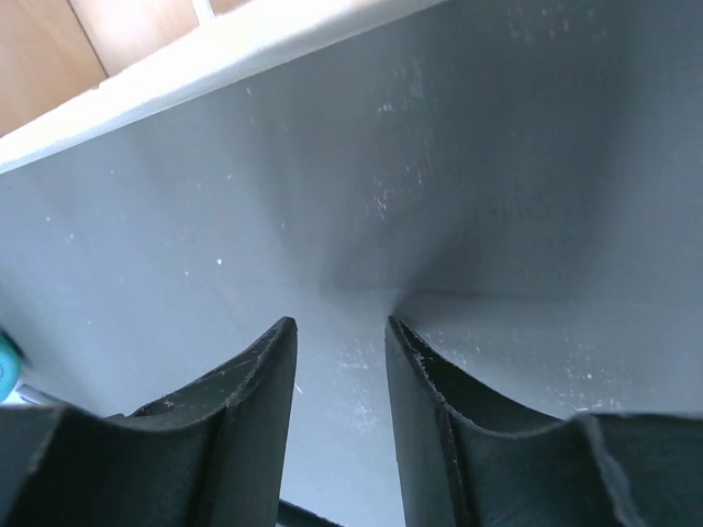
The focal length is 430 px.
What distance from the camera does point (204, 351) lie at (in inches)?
9.49

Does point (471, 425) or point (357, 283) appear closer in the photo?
point (471, 425)

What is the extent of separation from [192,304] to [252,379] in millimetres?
144

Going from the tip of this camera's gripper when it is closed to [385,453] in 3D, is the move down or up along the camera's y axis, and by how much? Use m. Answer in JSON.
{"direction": "down", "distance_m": 0.066}

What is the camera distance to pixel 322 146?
0.127 m

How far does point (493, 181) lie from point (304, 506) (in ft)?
0.868

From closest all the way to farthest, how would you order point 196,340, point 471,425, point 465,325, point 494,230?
point 471,425
point 494,230
point 465,325
point 196,340

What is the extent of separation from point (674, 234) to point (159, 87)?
0.108 meters

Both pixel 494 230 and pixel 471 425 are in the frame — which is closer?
pixel 471 425

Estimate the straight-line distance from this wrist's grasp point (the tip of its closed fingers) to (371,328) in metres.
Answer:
0.014

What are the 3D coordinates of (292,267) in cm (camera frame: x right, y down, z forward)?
(-2.2, 0.0, 16.3)

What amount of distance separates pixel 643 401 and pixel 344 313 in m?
0.096

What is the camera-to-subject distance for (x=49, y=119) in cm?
10.4

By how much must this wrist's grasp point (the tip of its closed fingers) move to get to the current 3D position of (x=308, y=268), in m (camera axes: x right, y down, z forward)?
(-0.012, -0.020, 0.009)

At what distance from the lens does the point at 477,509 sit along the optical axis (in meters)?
0.057

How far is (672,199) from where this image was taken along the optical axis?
0.088m

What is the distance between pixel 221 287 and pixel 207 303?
0.067 ft

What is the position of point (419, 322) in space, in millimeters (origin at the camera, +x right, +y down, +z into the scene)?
(23, 18, 143)

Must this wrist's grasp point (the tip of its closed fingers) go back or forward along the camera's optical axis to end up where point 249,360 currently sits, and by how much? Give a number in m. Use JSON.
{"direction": "back", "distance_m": 0.048}

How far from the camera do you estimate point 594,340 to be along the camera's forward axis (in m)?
0.113

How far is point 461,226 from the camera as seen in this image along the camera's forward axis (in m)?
0.117

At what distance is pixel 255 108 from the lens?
0.132m

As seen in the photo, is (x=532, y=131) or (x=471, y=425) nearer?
(x=471, y=425)

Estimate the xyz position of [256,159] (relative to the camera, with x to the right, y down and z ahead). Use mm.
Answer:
(-32, -36, 144)

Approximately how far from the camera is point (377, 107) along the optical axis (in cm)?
11.1

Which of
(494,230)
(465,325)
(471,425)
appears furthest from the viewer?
(465,325)

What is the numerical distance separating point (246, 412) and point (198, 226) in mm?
123
